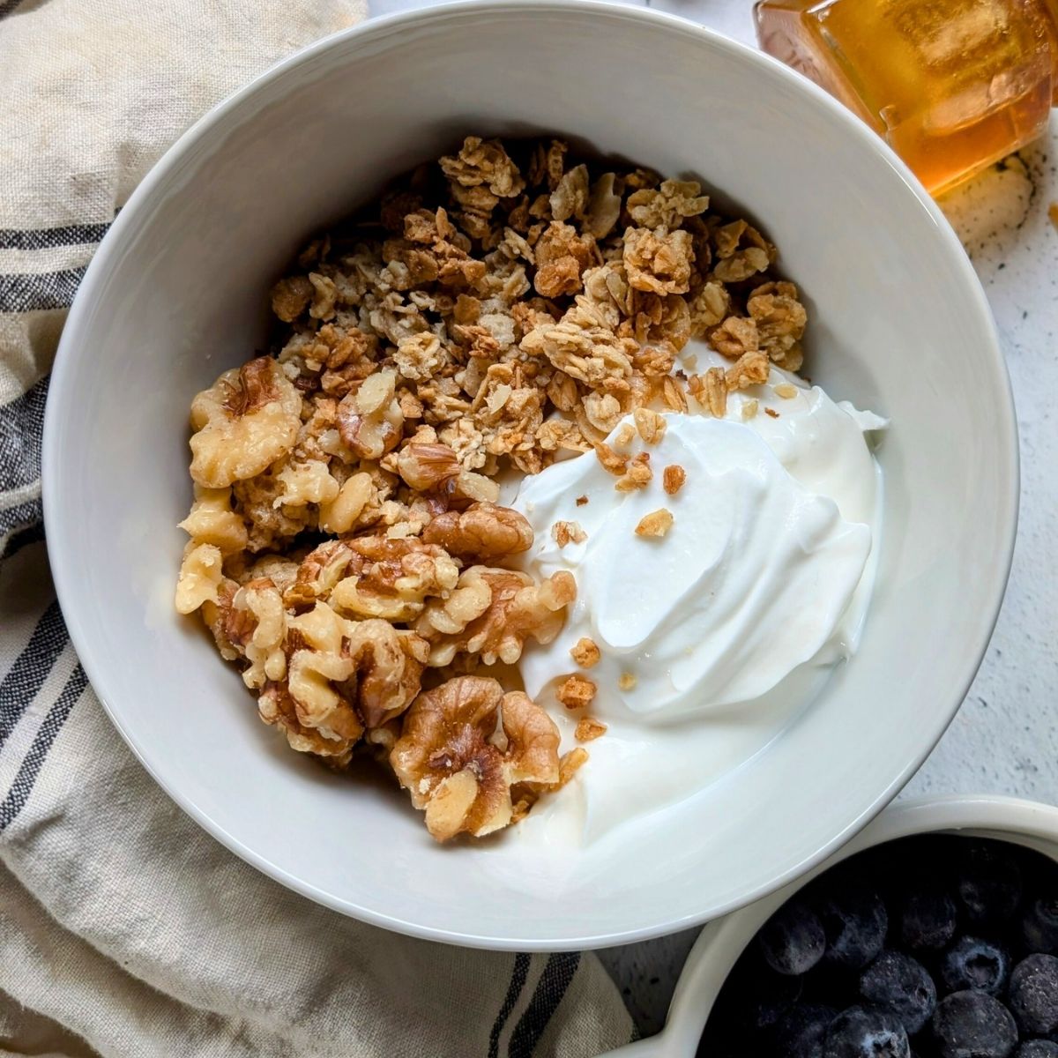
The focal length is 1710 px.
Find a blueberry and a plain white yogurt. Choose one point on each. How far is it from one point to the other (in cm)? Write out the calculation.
Blueberry: pixel (988, 882), depth ≈ 30.7 cm
Plain white yogurt: pixel (704, 594), depth ≈ 28.2 cm
Offset across the image ≈ 7.5 cm
Depth offset = 30.7 - 28.2 = 2.5 cm
Total distance = sqrt(offset across the image^2 + depth offset^2) = sqrt(7.5^2 + 2.5^2) = 7.9 cm
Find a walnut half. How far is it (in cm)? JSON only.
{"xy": [472, 755], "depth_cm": 27.7}
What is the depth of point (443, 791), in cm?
27.2
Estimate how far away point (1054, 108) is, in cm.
32.3
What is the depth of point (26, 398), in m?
0.29
